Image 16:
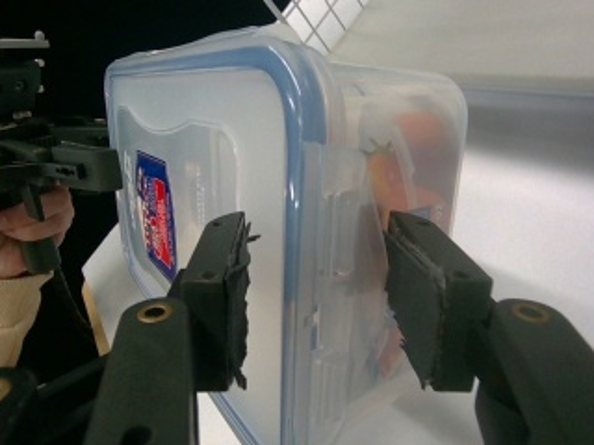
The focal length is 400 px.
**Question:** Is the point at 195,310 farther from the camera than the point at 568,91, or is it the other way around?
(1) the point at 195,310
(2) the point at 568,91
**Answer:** (2) the point at 568,91

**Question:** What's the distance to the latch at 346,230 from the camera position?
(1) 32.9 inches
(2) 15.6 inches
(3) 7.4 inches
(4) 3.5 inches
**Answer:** (4) 3.5 inches

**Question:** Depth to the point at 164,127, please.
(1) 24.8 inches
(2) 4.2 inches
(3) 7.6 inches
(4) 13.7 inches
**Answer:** (3) 7.6 inches

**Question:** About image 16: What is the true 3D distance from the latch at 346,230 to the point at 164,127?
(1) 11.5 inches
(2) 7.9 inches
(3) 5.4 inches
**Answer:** (3) 5.4 inches

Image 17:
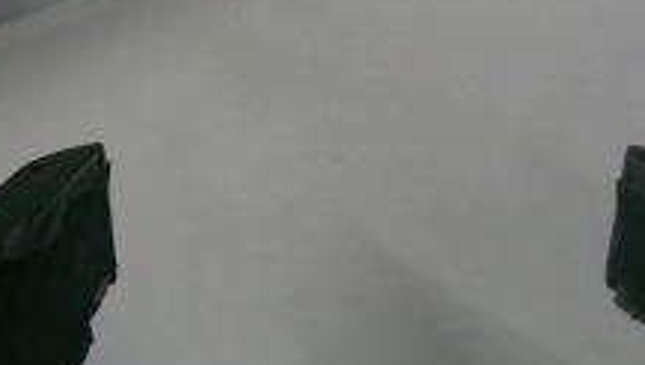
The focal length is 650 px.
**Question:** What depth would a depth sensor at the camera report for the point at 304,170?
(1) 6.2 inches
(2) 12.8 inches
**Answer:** (1) 6.2 inches

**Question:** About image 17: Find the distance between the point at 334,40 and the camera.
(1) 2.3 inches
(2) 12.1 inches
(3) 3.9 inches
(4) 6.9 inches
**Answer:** (4) 6.9 inches

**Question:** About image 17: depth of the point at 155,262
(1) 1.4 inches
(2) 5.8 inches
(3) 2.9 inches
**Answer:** (2) 5.8 inches

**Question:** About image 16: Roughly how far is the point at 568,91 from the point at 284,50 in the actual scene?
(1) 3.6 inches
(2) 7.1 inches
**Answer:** (2) 7.1 inches

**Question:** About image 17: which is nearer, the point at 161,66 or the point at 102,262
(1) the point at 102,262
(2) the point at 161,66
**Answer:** (1) the point at 102,262

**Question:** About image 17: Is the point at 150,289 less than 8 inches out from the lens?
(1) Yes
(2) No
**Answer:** (1) Yes

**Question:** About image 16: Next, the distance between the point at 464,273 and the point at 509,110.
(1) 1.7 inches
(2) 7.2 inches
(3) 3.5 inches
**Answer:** (2) 7.2 inches

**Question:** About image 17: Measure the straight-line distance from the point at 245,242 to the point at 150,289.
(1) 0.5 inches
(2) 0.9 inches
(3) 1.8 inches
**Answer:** (2) 0.9 inches

